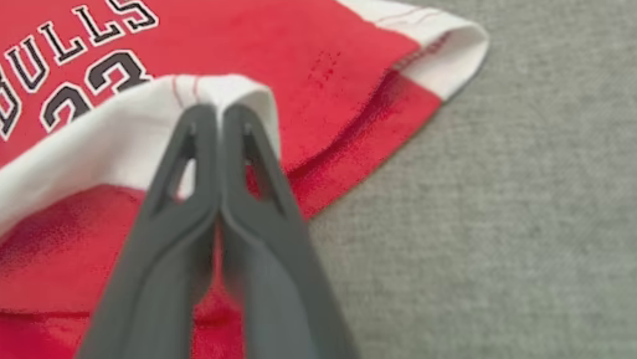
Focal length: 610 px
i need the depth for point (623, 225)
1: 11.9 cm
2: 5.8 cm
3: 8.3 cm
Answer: 1: 11.9 cm
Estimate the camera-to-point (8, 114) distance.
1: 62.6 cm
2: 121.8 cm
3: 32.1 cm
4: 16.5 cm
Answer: 4: 16.5 cm
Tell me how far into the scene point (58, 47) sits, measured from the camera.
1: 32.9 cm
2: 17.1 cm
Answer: 2: 17.1 cm
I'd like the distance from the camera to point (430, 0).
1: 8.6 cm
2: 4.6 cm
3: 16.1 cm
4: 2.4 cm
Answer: 3: 16.1 cm
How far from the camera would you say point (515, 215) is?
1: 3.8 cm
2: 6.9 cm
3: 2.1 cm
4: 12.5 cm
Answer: 4: 12.5 cm
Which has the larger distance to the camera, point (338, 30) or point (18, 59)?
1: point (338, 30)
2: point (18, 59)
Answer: 2: point (18, 59)
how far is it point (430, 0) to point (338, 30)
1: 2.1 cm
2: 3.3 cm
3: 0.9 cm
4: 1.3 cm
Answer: 2: 3.3 cm
